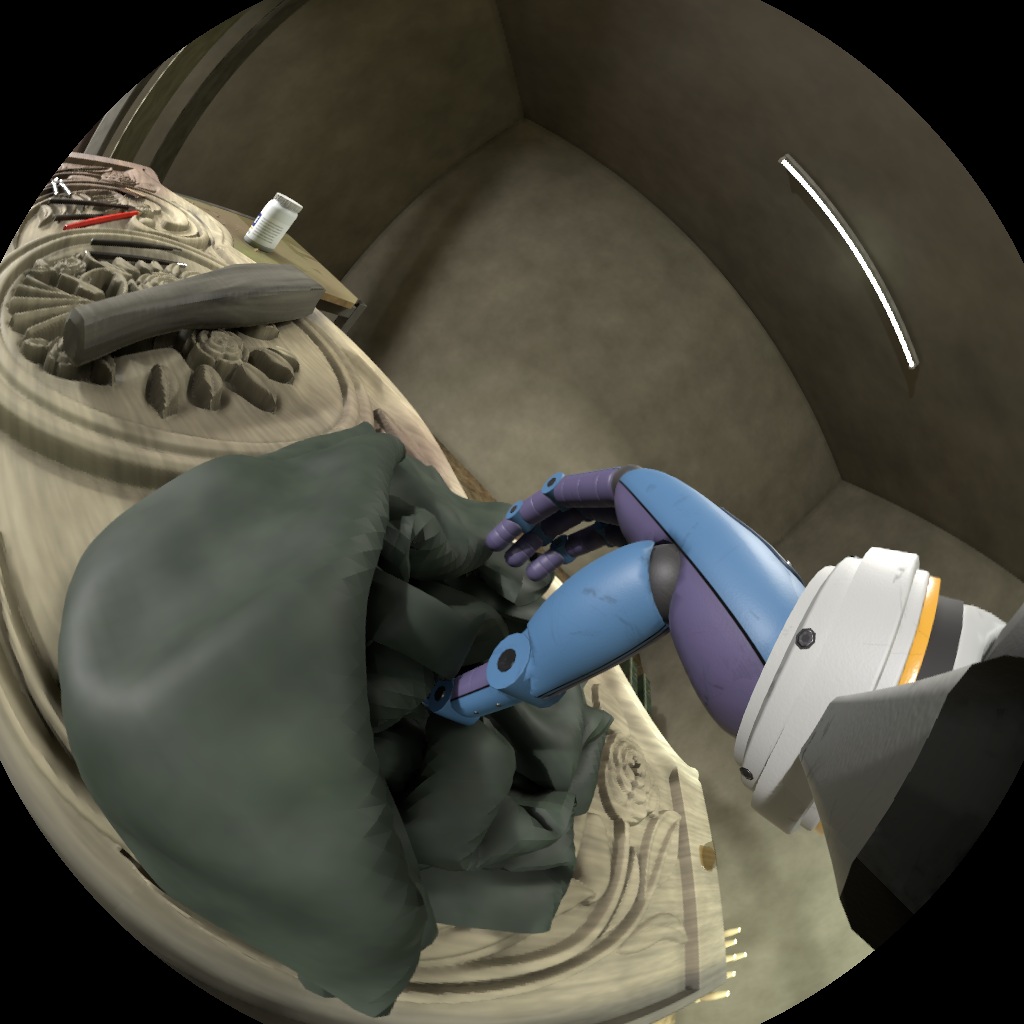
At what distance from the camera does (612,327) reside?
7.323 ft

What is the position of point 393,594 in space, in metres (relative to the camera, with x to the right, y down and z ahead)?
(-0.040, 0.028, 0.109)

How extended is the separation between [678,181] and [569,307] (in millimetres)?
1328

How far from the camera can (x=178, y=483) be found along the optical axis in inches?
3.35

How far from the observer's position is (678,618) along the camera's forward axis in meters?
0.071

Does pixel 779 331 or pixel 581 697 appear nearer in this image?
pixel 581 697

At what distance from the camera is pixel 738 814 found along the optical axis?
109.6 cm

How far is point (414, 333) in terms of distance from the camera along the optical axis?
2.450m

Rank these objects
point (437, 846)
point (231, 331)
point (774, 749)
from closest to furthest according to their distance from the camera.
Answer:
point (774, 749), point (437, 846), point (231, 331)

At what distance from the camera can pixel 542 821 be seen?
107mm

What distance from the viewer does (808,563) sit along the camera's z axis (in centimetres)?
207.0

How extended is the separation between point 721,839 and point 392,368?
404.9 centimetres

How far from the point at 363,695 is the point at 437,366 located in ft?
9.126

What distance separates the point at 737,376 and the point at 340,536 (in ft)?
9.787

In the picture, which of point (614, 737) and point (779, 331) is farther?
point (779, 331)

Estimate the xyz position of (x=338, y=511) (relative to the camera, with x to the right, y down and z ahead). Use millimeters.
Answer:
(-57, 0, 103)

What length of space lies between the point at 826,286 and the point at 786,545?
2218mm

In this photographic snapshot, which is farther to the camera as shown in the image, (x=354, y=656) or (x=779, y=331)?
(x=779, y=331)

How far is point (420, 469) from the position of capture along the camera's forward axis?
0.264 m

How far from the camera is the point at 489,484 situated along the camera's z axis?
2783 millimetres

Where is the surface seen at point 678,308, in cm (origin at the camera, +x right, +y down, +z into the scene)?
(127.2, -155.5, 208.7)

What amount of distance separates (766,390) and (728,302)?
78.0cm

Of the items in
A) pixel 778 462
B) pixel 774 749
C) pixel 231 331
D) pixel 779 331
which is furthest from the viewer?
pixel 778 462
